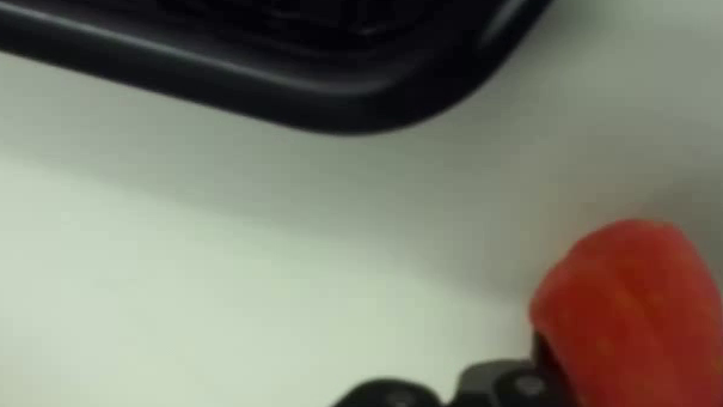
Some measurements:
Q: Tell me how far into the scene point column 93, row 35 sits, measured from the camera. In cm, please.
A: 15.8 cm.
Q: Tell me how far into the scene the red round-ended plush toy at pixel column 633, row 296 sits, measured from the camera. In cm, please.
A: 14.1 cm.
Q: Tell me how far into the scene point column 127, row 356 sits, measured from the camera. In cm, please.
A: 20.3 cm.
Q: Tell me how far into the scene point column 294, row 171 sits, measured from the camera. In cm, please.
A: 18.5 cm.
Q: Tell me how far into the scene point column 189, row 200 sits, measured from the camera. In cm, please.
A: 19.1 cm.
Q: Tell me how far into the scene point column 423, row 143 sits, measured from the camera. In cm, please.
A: 17.8 cm.
